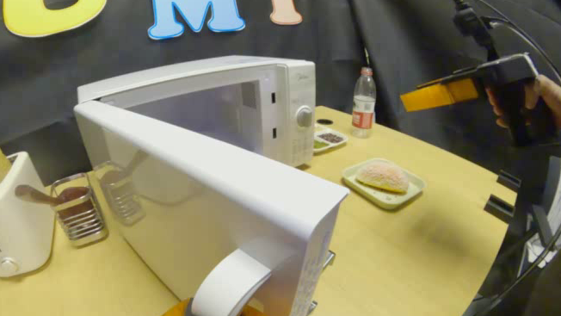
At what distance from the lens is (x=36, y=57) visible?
447 millimetres

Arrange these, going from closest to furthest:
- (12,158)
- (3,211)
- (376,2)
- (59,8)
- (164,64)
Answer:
(3,211) → (12,158) → (59,8) → (164,64) → (376,2)

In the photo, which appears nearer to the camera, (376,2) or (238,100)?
(238,100)

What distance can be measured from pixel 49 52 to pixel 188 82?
1.613 ft

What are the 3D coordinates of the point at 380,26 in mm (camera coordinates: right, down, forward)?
(473, -651, 1022)

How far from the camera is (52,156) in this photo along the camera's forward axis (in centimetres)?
54.5

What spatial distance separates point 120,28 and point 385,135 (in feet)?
2.882

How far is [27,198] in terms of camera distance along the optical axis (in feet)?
0.793

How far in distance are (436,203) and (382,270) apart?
259mm

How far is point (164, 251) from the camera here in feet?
0.741

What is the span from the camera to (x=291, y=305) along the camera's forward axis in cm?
12.2

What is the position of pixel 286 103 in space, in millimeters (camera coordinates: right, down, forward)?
(16, -119, 525)

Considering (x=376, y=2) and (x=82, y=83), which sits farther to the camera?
(x=376, y=2)

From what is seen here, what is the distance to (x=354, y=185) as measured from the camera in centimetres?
54.8

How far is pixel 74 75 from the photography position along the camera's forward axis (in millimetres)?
547

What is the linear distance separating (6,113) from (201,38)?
63.5cm

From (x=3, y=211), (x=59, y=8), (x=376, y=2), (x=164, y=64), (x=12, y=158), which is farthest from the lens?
(x=376, y=2)

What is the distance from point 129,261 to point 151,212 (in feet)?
0.795

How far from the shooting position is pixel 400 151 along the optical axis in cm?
75.3

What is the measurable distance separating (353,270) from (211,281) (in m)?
0.315

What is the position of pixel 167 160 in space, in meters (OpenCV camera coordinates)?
(-0.062, 0.001, 0.142)

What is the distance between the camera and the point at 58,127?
0.543 m

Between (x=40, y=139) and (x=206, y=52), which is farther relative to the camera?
(x=206, y=52)
